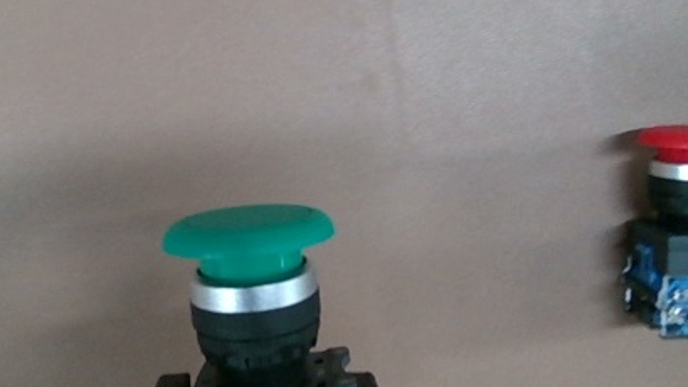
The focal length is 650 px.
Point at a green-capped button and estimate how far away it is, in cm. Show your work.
Location: (249, 244)
Edges: (173, 254), (330, 236)
Apparent size = sqrt((330 - 173)^2 + (254 - 236)^2) = 158 px
True size: about 3.4 cm
Depth = focal length * true size / apparent size = 650 * 3.4 / 158 = 14.0 cm
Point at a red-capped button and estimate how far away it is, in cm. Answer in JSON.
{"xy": [680, 143], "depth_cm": 23.0}
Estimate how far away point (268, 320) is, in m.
0.137
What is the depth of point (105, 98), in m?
0.253
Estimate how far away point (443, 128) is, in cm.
25.6
